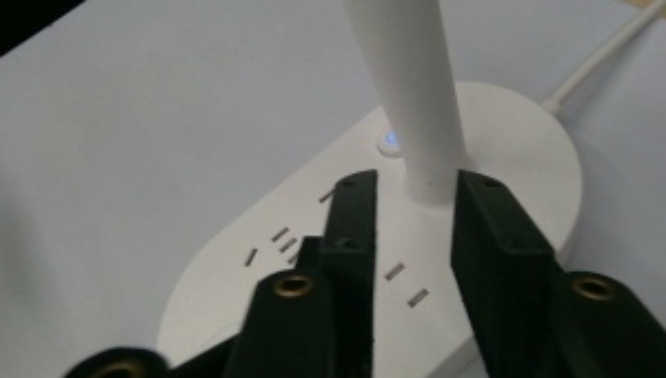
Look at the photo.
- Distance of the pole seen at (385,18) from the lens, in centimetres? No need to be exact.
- About 11 centimetres.
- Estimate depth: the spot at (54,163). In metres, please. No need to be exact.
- The camera is 0.32 metres from the spot at (54,163).
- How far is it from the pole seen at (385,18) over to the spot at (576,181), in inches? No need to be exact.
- Just about 4 inches.
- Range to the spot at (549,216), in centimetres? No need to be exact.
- Roughly 16 centimetres from the viewpoint.
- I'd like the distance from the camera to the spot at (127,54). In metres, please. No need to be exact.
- 0.35 metres or so.
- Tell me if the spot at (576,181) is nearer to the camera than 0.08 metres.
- no
